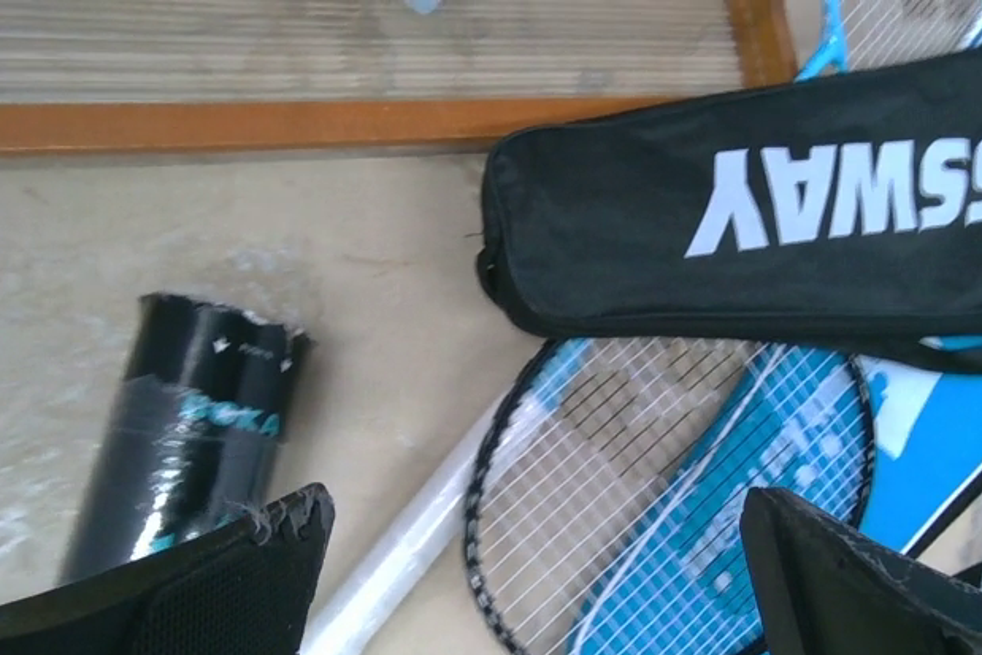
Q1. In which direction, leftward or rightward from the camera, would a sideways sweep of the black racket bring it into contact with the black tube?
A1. leftward

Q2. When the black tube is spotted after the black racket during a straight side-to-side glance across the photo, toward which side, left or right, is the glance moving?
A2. left

